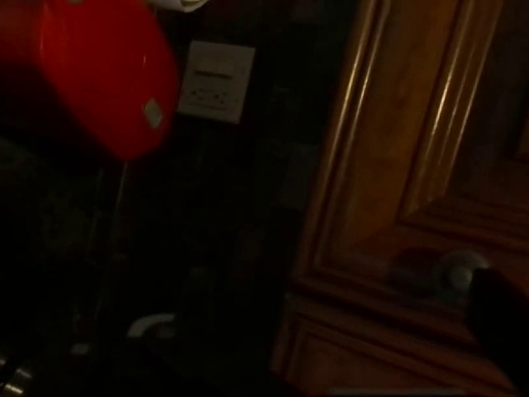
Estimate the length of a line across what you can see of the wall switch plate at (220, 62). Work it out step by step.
Physical size ≈ 11.2 cm
Edges: (208, 118), (223, 44)
Apparent size = sqrt((223 - 208)^2 + (118 - 44)^2) = 76 px
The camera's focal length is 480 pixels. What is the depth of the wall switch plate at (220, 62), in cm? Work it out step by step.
Distance from the camera = focal length * physical size / apparent size = 480 * 11.2 / 76 = 70.7 cm
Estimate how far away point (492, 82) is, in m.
0.249
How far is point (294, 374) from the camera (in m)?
0.292
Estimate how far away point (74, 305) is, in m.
0.886
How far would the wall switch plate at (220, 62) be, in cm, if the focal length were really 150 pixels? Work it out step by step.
Distance from the camera = focal length * physical size / apparent size = 150 * 11.2 / 76 = 22.1 cm
